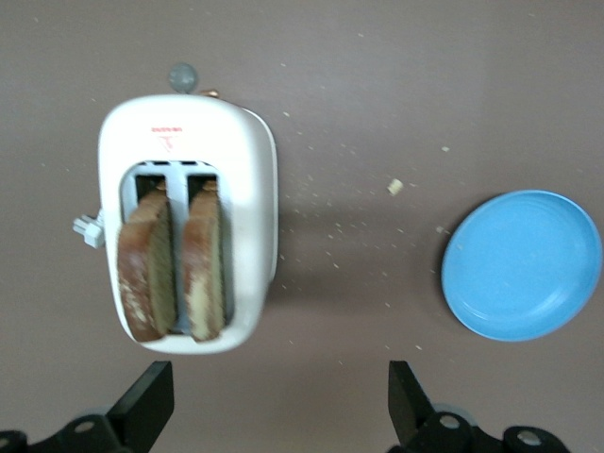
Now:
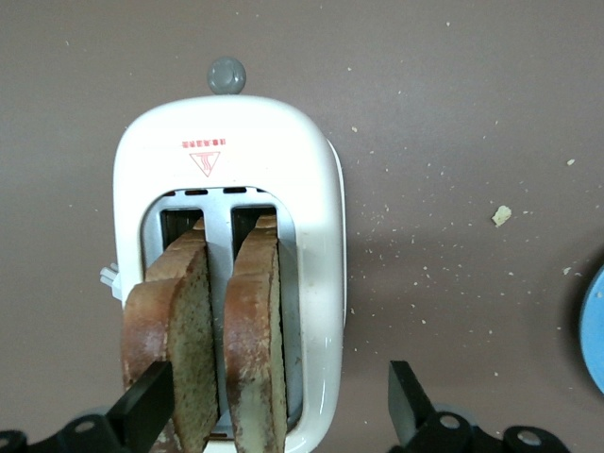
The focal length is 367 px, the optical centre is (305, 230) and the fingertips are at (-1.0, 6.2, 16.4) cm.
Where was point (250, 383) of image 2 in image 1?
[198, 282]
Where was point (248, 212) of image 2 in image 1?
[198, 178]
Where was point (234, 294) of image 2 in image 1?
[188, 230]
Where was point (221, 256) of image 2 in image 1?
[178, 208]
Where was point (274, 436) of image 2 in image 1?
[211, 315]
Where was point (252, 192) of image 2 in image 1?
[201, 165]
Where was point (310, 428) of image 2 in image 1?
[239, 327]
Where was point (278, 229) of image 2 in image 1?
[219, 192]
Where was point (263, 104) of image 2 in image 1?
[210, 104]
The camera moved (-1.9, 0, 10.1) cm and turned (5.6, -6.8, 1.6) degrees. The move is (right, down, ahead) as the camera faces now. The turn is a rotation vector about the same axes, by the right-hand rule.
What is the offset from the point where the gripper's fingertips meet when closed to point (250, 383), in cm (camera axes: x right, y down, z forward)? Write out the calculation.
Same point in image 1: (198, 282)
Lens distortion: small
With the camera's turn undone = (198, 282) rotated by (-5.6, 6.8, -1.6) degrees = (244, 320)
Shift in y = 320 - 383 = -63 px
Pixels from centre = 320 - 230 = 90 px
Depth = (focal length * move down - pixels from centre * move ahead) / shift = (367 * 0 - 90 * 10.1) / (-63) = (0 - 909) / (-63) = -909 / (-63) = 14.4 cm
Right of the camera = (x - centre x) * depth / focal length = (250 - 305) * 14.4 / 367 = -2.2 cm
Down from the camera = (y - centre y) * depth / focal length = (383 - 230) * 14.4 / 367 = 6.0 cm
From the fingertips = (right, down, depth) - fingertips = (-2.2, 6.0, 14.4) - (-1.0, 6.2, 16.4) = (-1.2, -0.2, -2.0) cm
Between the fingers? yes
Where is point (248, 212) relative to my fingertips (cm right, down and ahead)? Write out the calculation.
Same point in image 1: (198, 178)
Lens distortion: small
With the camera's turn undone = (198, 178) rotated by (-5.6, 6.8, -1.6) degrees = (244, 217)
Shift in y = 217 - 212 = 5 px, too small to triangulate
Depth: about 21.3 cm
Right of the camera = (x - centre x) * depth / focal length = (248 - 305) * 21.3 / 367 = -3.3 cm
Down from the camera = (y - centre y) * depth / focal length = (212 - 230) * 21.3 / 367 = -1.0 cm
From the fingertips = (right, down, depth) - fingertips = (-3.3, -1.0, 21.3) - (-1.0, 6.2, 16.4) = (-2.3, -7.2, 4.9) cm
Between the fingers? no
